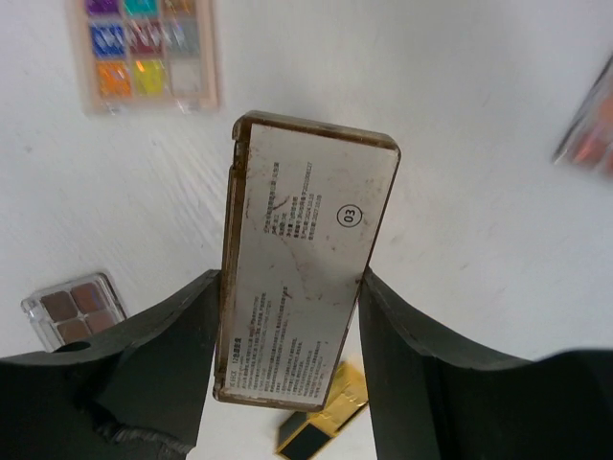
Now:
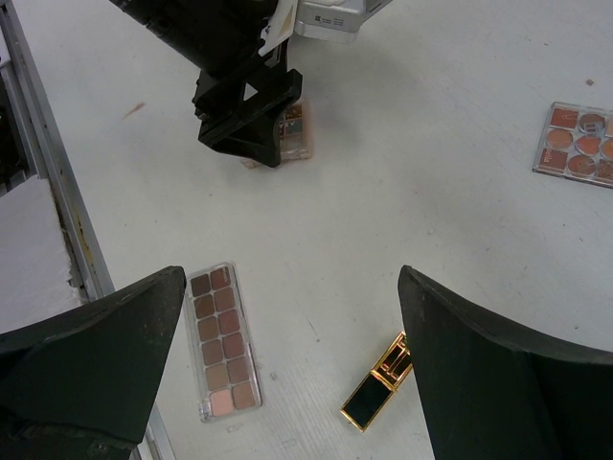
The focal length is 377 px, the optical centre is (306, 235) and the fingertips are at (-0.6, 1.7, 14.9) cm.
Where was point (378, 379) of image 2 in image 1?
[318, 427]
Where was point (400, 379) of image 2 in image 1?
[343, 424]
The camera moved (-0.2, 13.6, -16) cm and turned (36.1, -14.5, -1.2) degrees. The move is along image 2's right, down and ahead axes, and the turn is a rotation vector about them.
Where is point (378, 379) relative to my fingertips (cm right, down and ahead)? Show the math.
Same point in image 1: (318, 427)
Lens distortion: small
With the camera's turn undone = (318, 427) rotated by (-36.1, 14.5, 1.2) degrees = (472, 1025)
Parallax in y = 1025 - 379 = 646 px
Pixels from centre = 1025 - 235 = 790 px
Depth = (focal length * move down - pixels from centre * move ahead) / parallax = (377 * 13.6 - 790 * (-16)) / 646 = (5127.2 - (-12640)) / 646 = 17767.2 / 646 = 27.5 cm
Right of the camera = (x - centre x) * depth / focal length = (378 - 306) * 27.5 / 377 = 5.3 cm
Down from the camera = (y - centre y) * depth / focal length = (379 - 235) * 27.5 / 377 = 10.5 cm
Offset = (right, down, depth) - fingertips = (5.3, 10.5, 27.5) - (-0.6, 1.7, 14.9) = (5.9, 8.8, 12.6) cm
Would closing now pinch that exact spot? no
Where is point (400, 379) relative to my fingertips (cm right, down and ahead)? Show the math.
Same point in image 1: (343, 424)
Lens distortion: small
With the camera's turn undone = (343, 424) rotated by (-36.1, 14.5, 1.2) degrees = (529, 1036)
Parallax in y = 1036 - 379 = 657 px
Pixels from centre = 1036 - 235 = 801 px
Depth = (focal length * move down - pixels from centre * move ahead) / parallax = (377 * 13.6 - 801 * (-16)) / 657 = (5127.2 - (-12816)) / 657 = 17943.2 / 657 = 27.3 cm
Right of the camera = (x - centre x) * depth / focal length = (400 - 306) * 27.3 / 377 = 6.8 cm
Down from the camera = (y - centre y) * depth / focal length = (379 - 235) * 27.3 / 377 = 10.4 cm
Offset = (right, down, depth) - fingertips = (6.8, 10.4, 27.3) - (-0.6, 1.7, 14.9) = (7.4, 8.7, 12.4) cm
Would closing now pinch that exact spot? no
